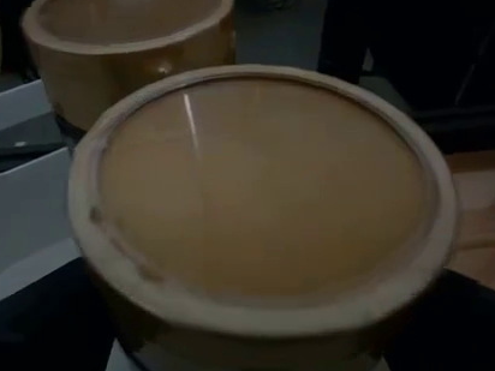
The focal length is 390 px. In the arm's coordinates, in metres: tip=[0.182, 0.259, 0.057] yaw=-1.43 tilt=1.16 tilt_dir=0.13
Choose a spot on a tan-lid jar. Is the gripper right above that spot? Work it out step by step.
Tan-lid jar: pixel (263, 210)
Spot straight below the gripper: (241, 255)
Offset right in the image ~ 0.001 m
Offset up in the image ~ -0.012 m, ignoring height (the point only appears above the landing spot because of the viewpoint)
Image right, in the arm's axes = (cos(yaw), sin(yaw)) = (cos(-1.43), sin(-1.43)) = (0.140, -0.990)
Image up, in the arm's axes = (-sin(yaw), cos(yaw)) = (0.990, 0.140)
Move = offset right * image right + offset up * image up = 0.001 * (0.140, -0.990) + (-0.012) * (0.990, 0.140) = (-0.012, -0.003) m
New position = tip + move = (0.182, 0.259) + (-0.012, -0.003) = (0.170, 0.256) m
Length of the move = sqrt((-0.012)**2 + (-0.003)**2) = 0.012 m
Lined up (within 0.02 m)? 0.012 < 0.02, so yes
